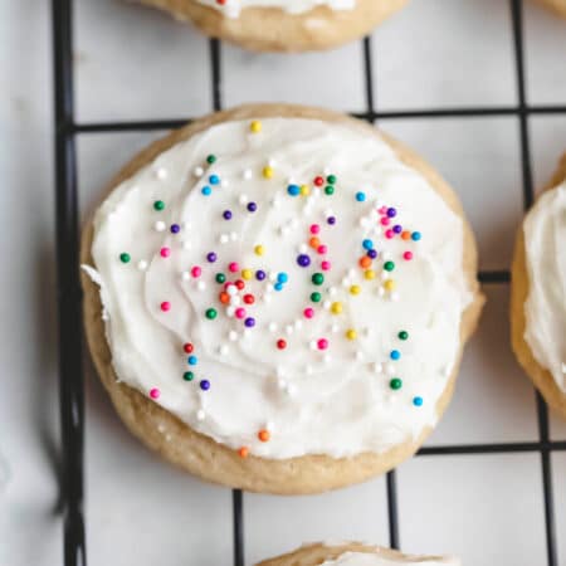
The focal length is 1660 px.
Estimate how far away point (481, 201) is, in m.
0.30
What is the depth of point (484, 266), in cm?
29.8
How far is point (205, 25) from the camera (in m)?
0.29
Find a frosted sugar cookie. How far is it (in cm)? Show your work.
Position in the image: (278, 297)
Edges: (86, 233), (459, 357)
Span in pixels = sqrt((459 - 86)^2 + (357 - 233)^2) = 393 px
Real span ≈ 6.5 cm
Distance = focal length * real span / span in pixels = 1660 * 6.5 / 393 = 27.5 cm
